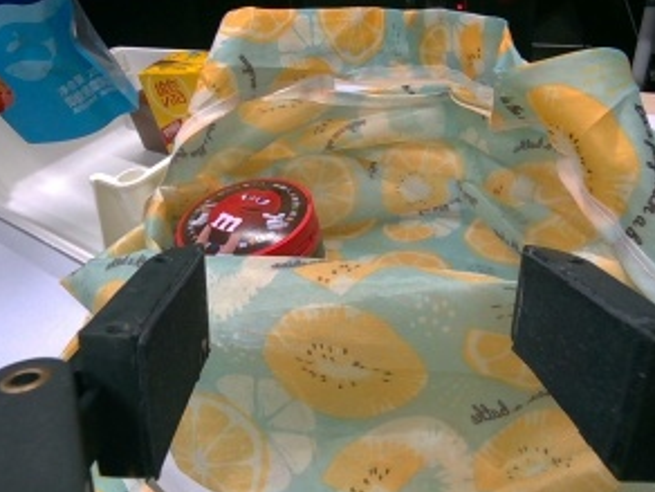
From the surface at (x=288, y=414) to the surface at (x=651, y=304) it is 12 cm.
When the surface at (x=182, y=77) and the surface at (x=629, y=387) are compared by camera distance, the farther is the surface at (x=182, y=77).
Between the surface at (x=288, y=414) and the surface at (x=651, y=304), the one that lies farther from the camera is the surface at (x=288, y=414).
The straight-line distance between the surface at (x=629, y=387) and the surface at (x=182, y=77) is 30 cm.
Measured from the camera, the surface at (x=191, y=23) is 143 cm away.
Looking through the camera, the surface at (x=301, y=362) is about 15 cm away.
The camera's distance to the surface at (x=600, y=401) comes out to 8 cm.
